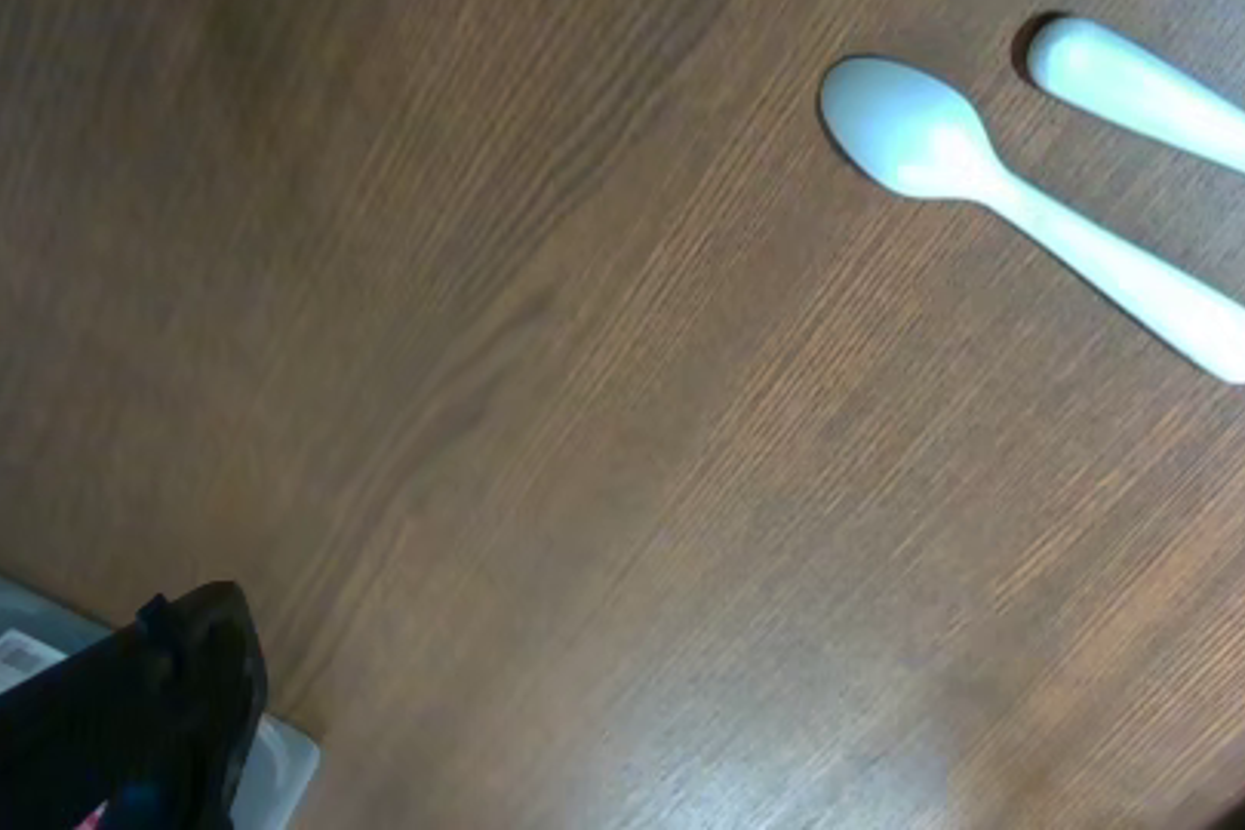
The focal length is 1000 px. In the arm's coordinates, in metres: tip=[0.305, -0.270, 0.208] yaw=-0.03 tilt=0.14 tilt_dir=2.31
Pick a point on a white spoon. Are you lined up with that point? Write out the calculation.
White spoon: at (905, 121)
Where the gripper would land: (816, 158)
Offset right in the image ≈ 0.026 m
Offset up in the image ≈ 0.014 m
Image right, in the arm's axes = (cos(yaw), sin(yaw)) = (cos(-0.03), sin(-0.03)) = (1.000, -0.030)
Image up, in the arm's axes = (-sin(yaw), cos(yaw)) = (0.030, 1.000)
Move = offset right × image right + offset up × image up = 0.026 × (1.000, -0.030) + 0.014 × (0.030, 1.000) = (0.026, 0.013) m
New position = tip + move = (0.305, -0.270) + (0.026, 0.013) = (0.331, -0.257) m
Length of the move = √(0.026² + 0.013²) = 0.029 m
Lined up (within 0.02 m)? 0.029 ≥ 0.02, so no
